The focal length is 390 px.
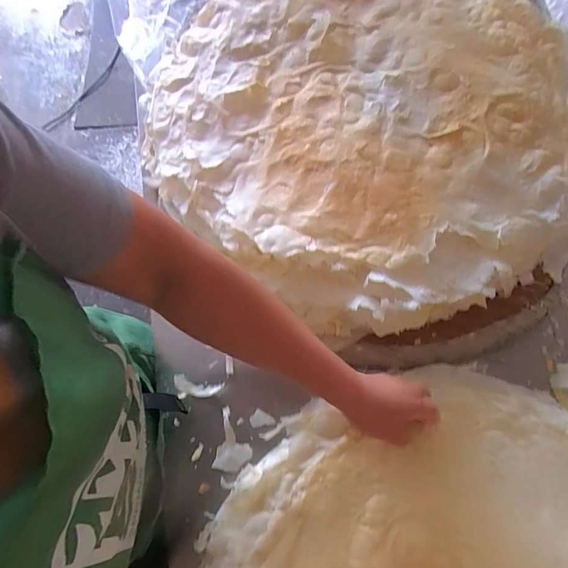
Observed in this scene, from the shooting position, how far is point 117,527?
31.6 centimetres

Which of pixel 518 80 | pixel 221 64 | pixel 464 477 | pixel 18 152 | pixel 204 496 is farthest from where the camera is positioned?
pixel 221 64

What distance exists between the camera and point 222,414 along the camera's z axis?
0.537 meters

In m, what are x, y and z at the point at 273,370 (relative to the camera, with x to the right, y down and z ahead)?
(-0.008, 0.089, 0.398)

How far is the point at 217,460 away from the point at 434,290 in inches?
14.30

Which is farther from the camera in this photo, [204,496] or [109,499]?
[204,496]

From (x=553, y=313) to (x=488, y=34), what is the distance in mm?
423

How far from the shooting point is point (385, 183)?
54.4 centimetres

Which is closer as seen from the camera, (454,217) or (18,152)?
(18,152)

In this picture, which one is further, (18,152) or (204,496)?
(204,496)

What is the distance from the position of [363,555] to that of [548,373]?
355 mm

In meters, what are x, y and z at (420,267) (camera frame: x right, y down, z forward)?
(0.179, -0.020, 0.500)

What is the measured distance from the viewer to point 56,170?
0.824 ft

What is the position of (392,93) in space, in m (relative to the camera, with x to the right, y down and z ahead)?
(0.165, -0.279, 0.597)

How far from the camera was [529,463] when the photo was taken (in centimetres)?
45.6

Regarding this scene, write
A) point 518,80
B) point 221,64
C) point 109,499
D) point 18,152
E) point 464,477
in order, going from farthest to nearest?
point 221,64 → point 518,80 → point 464,477 → point 109,499 → point 18,152

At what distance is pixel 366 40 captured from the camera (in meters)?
0.645

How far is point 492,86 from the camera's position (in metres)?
0.561

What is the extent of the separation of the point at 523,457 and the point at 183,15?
3.060 ft

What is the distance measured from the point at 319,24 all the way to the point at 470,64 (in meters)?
0.237

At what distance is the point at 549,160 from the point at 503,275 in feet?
0.584

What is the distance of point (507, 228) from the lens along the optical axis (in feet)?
1.680

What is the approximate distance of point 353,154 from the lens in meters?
0.560
